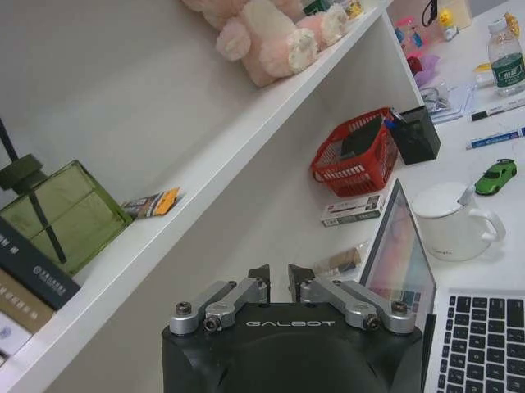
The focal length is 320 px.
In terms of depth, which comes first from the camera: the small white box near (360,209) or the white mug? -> white mug
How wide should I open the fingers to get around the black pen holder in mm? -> 89
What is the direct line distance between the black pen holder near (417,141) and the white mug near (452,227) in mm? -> 336
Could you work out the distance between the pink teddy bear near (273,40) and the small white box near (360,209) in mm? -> 390
